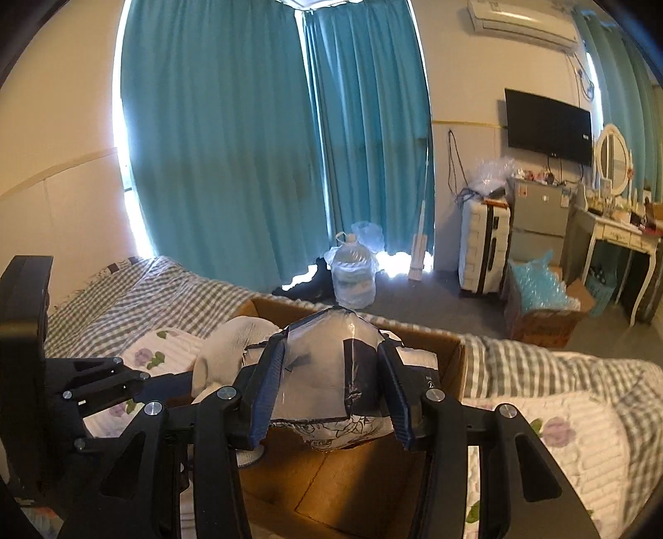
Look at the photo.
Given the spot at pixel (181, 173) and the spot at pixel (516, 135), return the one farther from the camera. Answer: the spot at pixel (516, 135)
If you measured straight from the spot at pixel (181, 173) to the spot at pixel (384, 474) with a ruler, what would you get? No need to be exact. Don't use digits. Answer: one thousand two hundred eighty-three millimetres
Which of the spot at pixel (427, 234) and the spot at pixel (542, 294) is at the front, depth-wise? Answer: the spot at pixel (542, 294)
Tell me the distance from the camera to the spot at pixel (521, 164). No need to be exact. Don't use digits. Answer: one thousand two hundred seventy-seven millimetres
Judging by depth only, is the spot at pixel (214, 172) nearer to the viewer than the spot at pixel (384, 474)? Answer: nope
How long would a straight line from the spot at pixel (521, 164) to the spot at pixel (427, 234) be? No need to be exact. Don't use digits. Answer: nine hundred sixty millimetres
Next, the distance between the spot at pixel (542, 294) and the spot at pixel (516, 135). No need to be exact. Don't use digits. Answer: one thousand ninety-two millimetres
